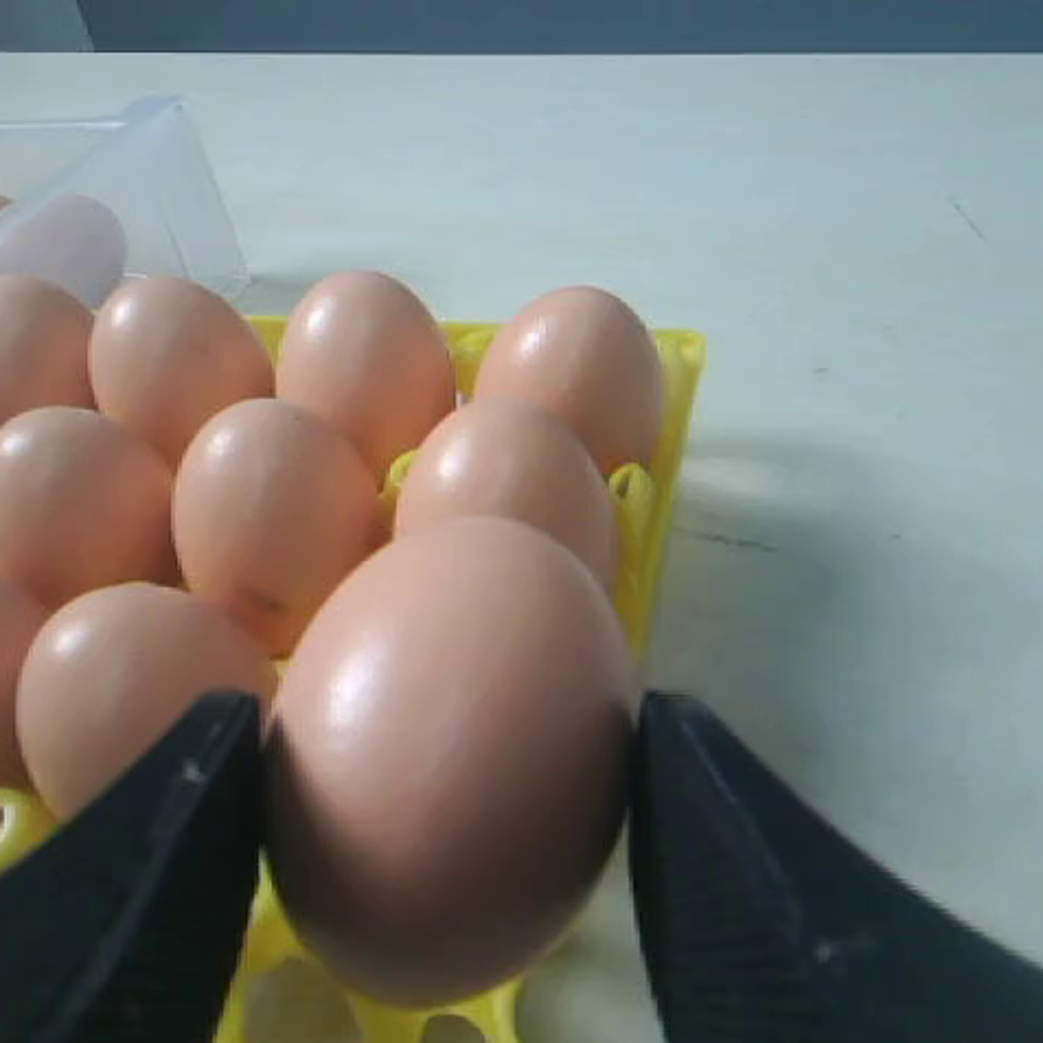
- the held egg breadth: 0.037 meters
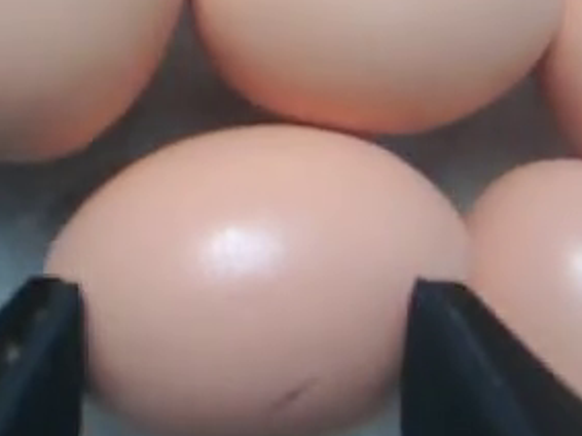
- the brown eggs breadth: 0.048 meters
